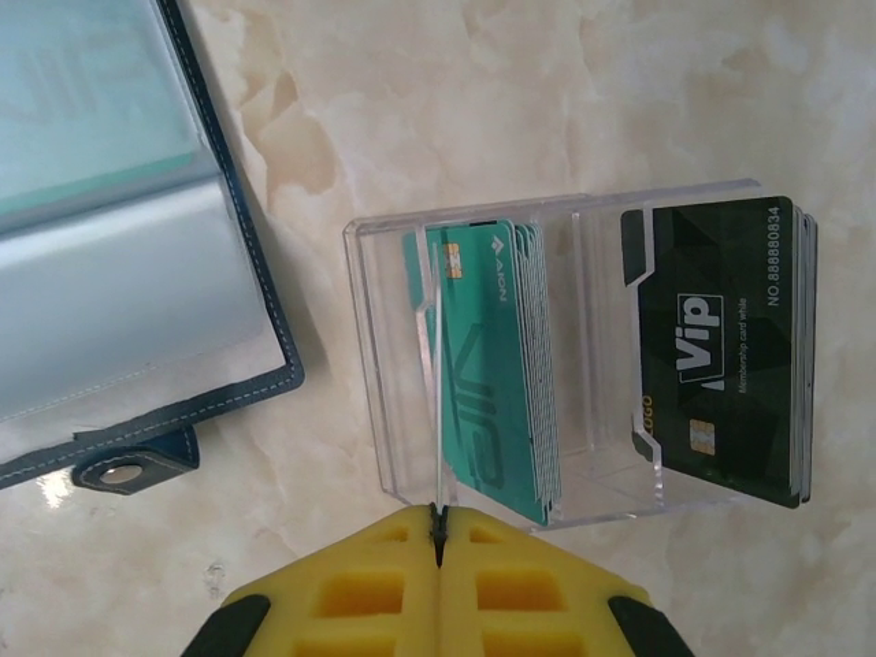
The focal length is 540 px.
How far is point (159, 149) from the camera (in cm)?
16.2
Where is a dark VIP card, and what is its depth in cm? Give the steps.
Position in the image: (716, 297)
Endpoints: (643, 353), (793, 351)
Apparent span = √((793 − 643)² + (353 − 351)²) = 150 px
True span ≈ 4.7 cm
Distance = focal length × true span / apparent span = 540 × 4.7 / 150 = 16.9 cm
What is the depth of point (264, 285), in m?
0.178
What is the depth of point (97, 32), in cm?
15.5
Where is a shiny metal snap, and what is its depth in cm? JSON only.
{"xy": [126, 472], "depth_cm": 15.7}
